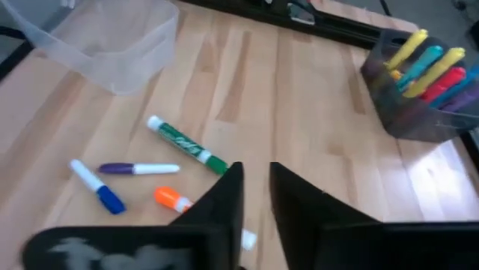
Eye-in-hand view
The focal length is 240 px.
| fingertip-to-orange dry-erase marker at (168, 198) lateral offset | Left 3.4 inches. |
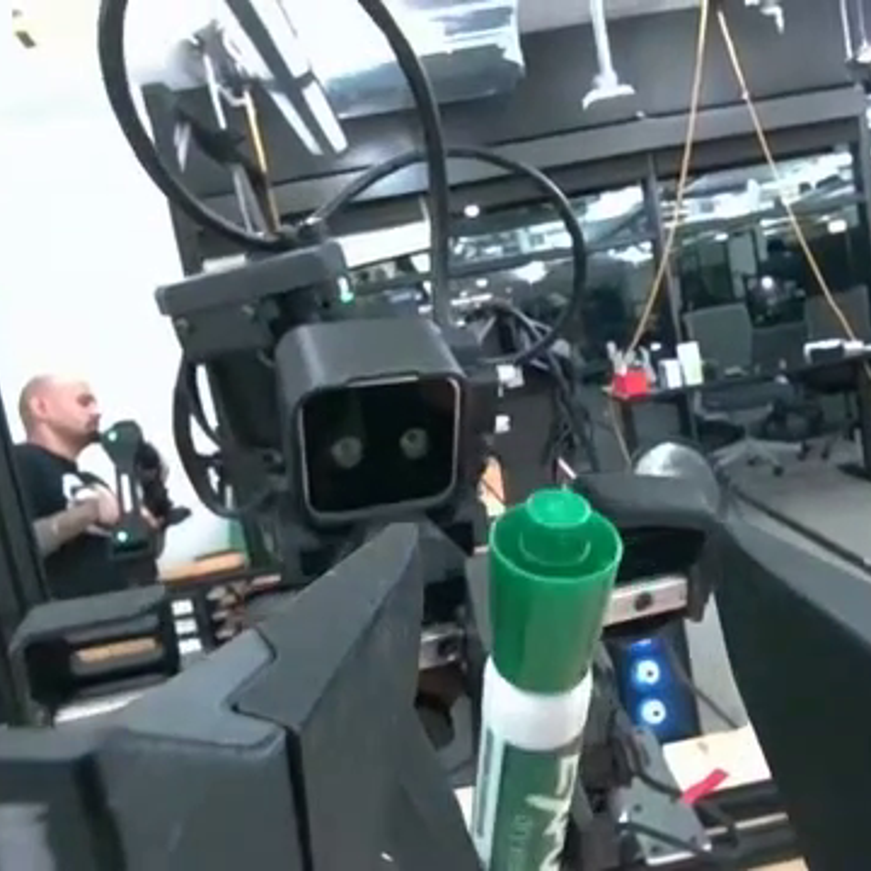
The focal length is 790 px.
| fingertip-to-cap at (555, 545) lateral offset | Left 0.2 inches. |
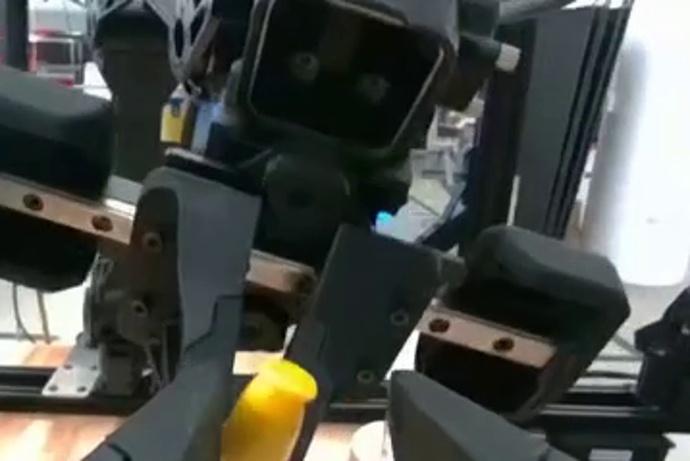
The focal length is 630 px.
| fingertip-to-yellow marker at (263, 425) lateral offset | Left 0.4 inches. |
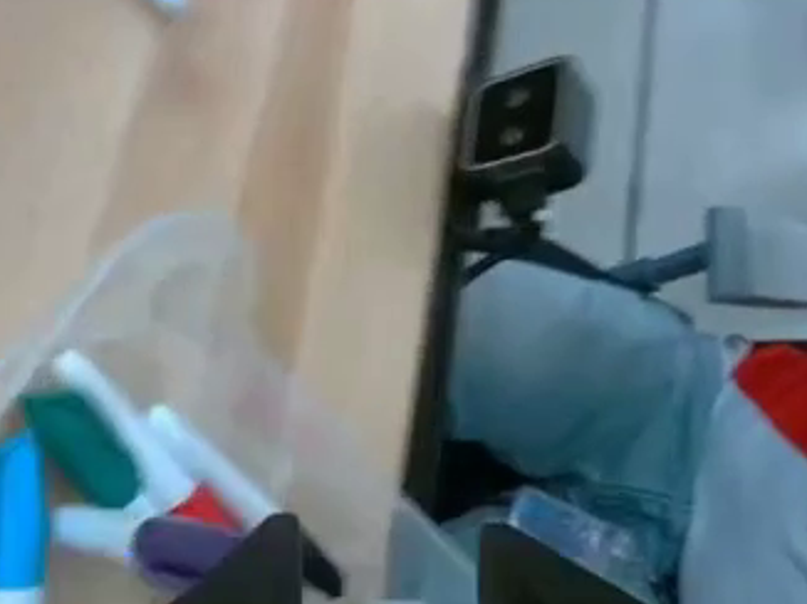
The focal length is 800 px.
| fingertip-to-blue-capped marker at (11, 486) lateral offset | Left 3.3 inches. |
